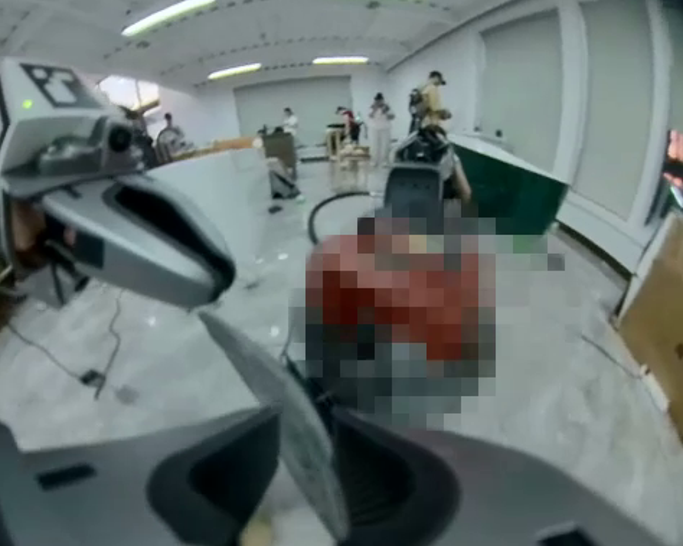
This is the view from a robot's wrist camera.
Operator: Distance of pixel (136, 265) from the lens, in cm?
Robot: around 7.5cm
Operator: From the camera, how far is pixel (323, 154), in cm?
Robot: around 670.7cm
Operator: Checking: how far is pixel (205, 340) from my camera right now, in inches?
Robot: around 25.5in
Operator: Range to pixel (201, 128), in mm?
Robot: around 5077mm
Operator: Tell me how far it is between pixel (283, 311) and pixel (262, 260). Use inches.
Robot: around 18.5in
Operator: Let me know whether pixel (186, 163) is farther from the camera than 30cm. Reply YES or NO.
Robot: YES
